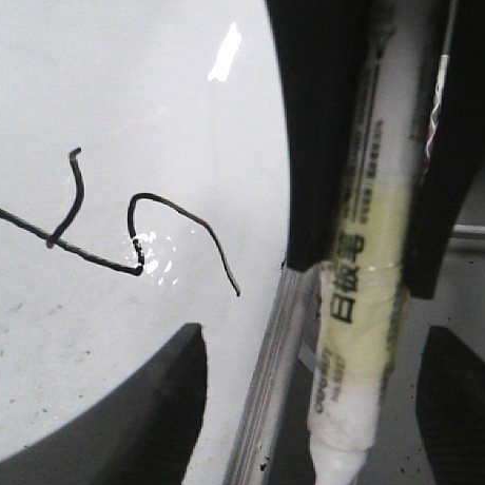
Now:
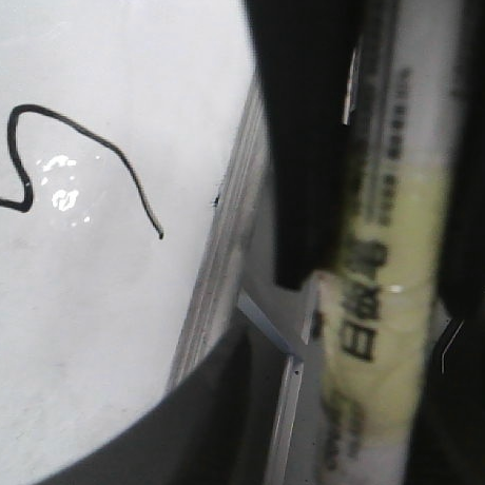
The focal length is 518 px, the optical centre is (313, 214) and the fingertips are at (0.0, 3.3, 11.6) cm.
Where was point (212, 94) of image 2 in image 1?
[280, 174]
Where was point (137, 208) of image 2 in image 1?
[220, 271]
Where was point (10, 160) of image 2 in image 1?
[128, 236]
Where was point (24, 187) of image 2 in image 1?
[138, 256]
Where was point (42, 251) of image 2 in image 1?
[149, 306]
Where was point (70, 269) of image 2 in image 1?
[169, 321]
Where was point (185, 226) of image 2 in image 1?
[257, 285]
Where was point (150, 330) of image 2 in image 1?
[228, 372]
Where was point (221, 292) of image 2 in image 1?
[286, 341]
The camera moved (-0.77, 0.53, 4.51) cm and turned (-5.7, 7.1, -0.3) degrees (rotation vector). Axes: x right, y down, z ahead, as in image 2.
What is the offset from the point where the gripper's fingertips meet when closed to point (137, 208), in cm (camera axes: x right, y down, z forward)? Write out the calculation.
In image 1: (220, 271)
Lens distortion: small
Without the rotation = (220, 271) rotated by (5.7, -7.1, 0.3) degrees = (152, 219)
Parallax in x = 152 − 137 = 15 px
Pixels from centre = 152 − 313 = -161 px
Depth = (focal length × move right − pixels from centre × move ahead) ÷ parallax = (518 × (-0.77) − (-161) × 4.51) ÷ 15 = (-398.86 − (-726.11)) ÷ 15 = 327.25 ÷ 15 = 21.8 cm
Right of the camera = (x − centre x) × depth ÷ focal length = (137 − 313) × 21.8 ÷ 518 = -7.4 cm
Down from the camera = (y − centre y) × depth ÷ focal length = (208 − 214) × 21.8 ÷ 518 = -0.3 cm
Offset = (right, down, depth) − fingertips = (-7.4, -0.3, 21.8) − (0.0, 3.3, 11.6) = (-7.4, -3.6, 10.2) cm
Between the fingers? no
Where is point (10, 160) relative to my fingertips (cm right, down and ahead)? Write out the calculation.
In image 1: (128, 236)
Lens distortion: small
Without the rotation = (128, 236) rotated by (5.7, -7.1, 0.3) degrees = (52, 183)
Parallax in x = 52 − 10 = 42 px
Pixels from centre = 52 − 313 = -261 px
Depth = (focal length × move right − pixels from centre × move ahead) ÷ parallax = (518 × (-0.77) − (-261) × 4.51) ÷ 42 = (-398.86 − (-1177.11)) ÷ 42 = 778.25 ÷ 42 = 18.5 cm
Right of the camera = (x − centre x) × depth ÷ focal length = (10 − 313) × 18.5 ÷ 518 = -10.8 cm
Down from the camera = (y − centre y) × depth ÷ focal length = (160 − 214) × 18.5 ÷ 518 = -1.9 cm
Offset = (right, down, depth) − fingertips = (-10.8, -1.9, 18.5) − (0.0, 3.3, 11.6) = (-10.8, -5.2, 6.9) cm
Between the fingers? no
